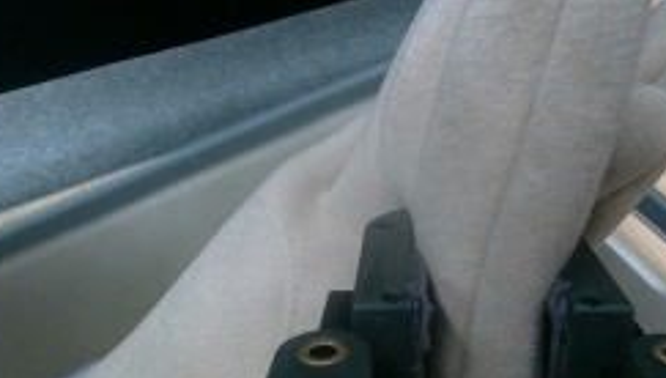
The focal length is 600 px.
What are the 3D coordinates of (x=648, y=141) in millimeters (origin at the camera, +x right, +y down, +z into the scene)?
(60, -9, 107)

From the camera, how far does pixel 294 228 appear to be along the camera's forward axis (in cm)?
12.6

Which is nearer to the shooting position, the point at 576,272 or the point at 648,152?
the point at 576,272

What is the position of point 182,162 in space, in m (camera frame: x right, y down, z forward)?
(-0.054, -0.009, 0.229)

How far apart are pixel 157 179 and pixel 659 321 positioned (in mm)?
195

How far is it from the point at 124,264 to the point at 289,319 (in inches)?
5.56

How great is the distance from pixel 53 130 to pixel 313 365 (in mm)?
1136

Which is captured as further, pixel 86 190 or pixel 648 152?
pixel 86 190

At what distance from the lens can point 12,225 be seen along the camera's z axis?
0.214 metres

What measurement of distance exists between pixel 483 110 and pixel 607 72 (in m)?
0.017

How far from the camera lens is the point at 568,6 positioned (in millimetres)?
78

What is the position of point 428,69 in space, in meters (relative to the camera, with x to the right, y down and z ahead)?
(0.016, -0.019, 0.098)

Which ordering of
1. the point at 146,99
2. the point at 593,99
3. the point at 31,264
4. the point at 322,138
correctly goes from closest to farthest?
1. the point at 593,99
2. the point at 31,264
3. the point at 322,138
4. the point at 146,99

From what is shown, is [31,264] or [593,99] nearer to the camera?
[593,99]

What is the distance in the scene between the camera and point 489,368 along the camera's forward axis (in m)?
0.083

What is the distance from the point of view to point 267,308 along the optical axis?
0.115 meters

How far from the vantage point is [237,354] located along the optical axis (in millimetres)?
112

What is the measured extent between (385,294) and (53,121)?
3.761 feet

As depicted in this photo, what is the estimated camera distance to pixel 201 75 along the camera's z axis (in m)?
1.160

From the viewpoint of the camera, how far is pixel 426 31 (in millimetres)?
99

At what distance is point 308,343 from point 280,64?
1.125 meters

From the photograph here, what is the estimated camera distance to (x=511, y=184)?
0.269ft

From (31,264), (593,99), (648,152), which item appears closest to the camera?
(593,99)
